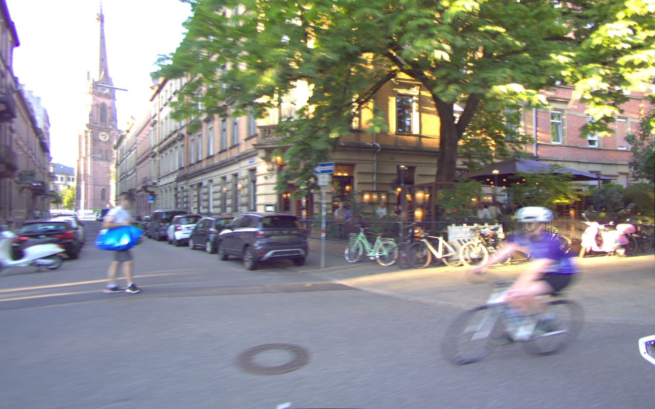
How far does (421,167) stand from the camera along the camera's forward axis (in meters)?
17.8

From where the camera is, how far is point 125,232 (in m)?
6.33

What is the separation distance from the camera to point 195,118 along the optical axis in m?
7.38

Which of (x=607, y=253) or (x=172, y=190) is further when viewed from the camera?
(x=172, y=190)

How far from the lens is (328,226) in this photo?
12.5m

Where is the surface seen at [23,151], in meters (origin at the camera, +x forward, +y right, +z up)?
(36.49, -33.30, 5.79)

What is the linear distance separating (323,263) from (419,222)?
10.1ft

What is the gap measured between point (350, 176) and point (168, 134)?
24.9 metres

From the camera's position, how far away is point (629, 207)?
12904 millimetres

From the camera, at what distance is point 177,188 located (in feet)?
99.7

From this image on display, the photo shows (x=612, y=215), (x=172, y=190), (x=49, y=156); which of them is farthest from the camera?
(x=49, y=156)

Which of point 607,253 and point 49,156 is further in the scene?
point 49,156

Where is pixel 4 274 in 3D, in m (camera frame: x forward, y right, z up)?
(8.58, -8.31, -1.65)

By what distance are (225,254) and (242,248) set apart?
6.80ft

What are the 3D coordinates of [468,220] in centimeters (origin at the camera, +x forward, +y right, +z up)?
(1064, 438, -42)

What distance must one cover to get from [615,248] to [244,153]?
16256mm

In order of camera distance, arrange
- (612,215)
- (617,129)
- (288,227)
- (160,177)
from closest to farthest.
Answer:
(288,227) → (612,215) → (617,129) → (160,177)

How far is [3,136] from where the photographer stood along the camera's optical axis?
25653mm

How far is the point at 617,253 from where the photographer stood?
10.7m

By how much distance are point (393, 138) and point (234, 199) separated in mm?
10247

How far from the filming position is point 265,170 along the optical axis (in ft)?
54.3

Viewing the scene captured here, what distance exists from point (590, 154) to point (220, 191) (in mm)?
24052

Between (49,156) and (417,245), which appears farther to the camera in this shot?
(49,156)
